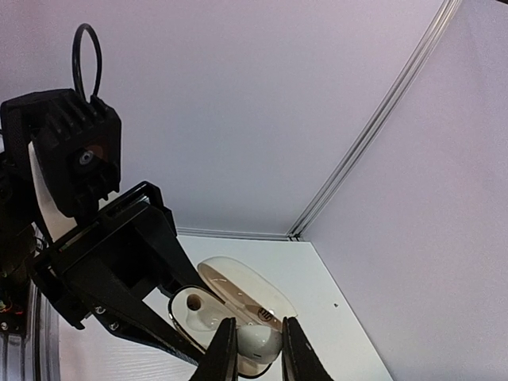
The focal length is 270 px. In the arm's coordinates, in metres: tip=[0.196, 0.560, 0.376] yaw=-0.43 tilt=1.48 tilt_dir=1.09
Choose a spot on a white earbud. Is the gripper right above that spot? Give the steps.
White earbud: at (259, 343)
Where the gripper would land: (258, 329)
Offset right in the picture ≈ -0.004 m
Offset up in the picture ≈ -0.011 m
Picture right, in the arm's axes = (cos(yaw), sin(yaw)) = (cos(-0.43), sin(-0.43)) = (0.909, -0.417)
Picture up, in the arm's axes = (-sin(yaw), cos(yaw)) = (0.417, 0.909)
Move = offset right × picture right + offset up × picture up = -0.004 × (0.909, -0.417) + (-0.011) × (0.417, 0.909) = (-0.008, -0.008) m
New position = tip + move = (0.196, 0.560) + (-0.008, -0.008) = (0.188, 0.552) m
Distance to move = √((-0.008)² + (-0.008)²) = 0.011 m
Lined up (within 0.02 m)? 0.011 < 0.02, so yes
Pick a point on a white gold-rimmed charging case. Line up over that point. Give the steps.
White gold-rimmed charging case: at (246, 297)
Where the gripper would land: (258, 329)
Offset right in the picture ≈ -0.003 m
Offset up in the picture ≈ 0.017 m
Picture right, in the arm's axes = (cos(yaw), sin(yaw)) = (cos(-0.43), sin(-0.43)) = (0.909, -0.417)
Picture up, in the arm's axes = (-sin(yaw), cos(yaw)) = (0.417, 0.909)
Move = offset right × picture right + offset up × picture up = -0.003 × (0.909, -0.417) + 0.017 × (0.417, 0.909) = (0.004, 0.017) m
New position = tip + move = (0.196, 0.560) + (0.004, 0.017) = (0.200, 0.577) m
Distance to move = √(0.004² + 0.017²) = 0.017 m
Already lined up (within 0.02 m)? 0.017 < 0.02, so yes
